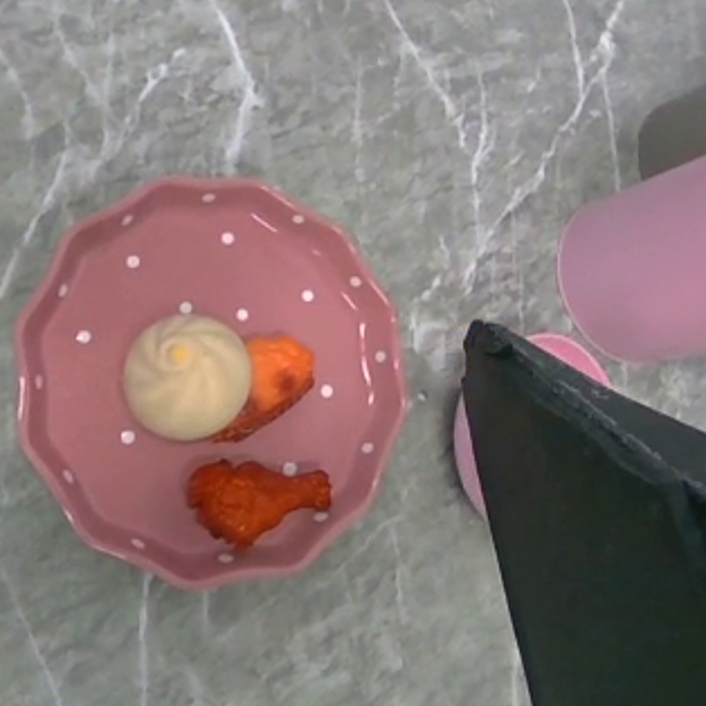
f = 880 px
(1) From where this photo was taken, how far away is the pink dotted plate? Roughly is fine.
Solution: ~453 mm.
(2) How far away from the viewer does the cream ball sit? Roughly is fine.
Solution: ~385 mm.
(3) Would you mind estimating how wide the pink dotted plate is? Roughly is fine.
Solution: ~189 mm.
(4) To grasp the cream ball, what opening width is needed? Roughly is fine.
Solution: ~56 mm.
